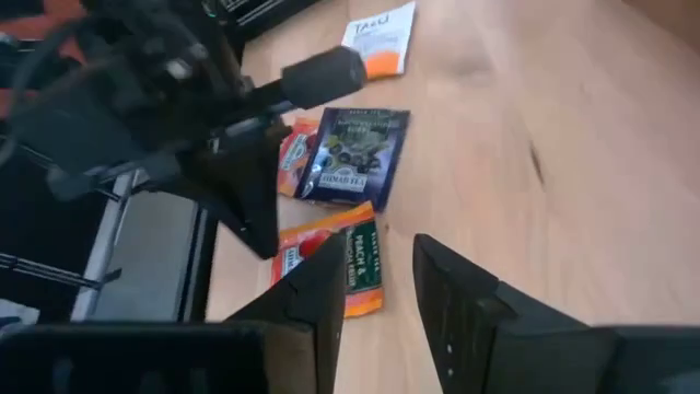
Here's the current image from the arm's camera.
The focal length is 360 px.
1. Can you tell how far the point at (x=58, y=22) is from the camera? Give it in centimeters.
About 16.2 cm
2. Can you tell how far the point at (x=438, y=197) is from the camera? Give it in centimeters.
About 20.7 cm
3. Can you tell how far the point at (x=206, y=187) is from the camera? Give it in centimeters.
About 19.1 cm
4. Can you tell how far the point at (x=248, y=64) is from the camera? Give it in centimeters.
About 40.7 cm
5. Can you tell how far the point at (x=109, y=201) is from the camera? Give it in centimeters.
About 211.6 cm
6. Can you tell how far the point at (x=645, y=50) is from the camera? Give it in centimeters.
About 19.0 cm
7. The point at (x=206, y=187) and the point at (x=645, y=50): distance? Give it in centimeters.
About 25.0 cm
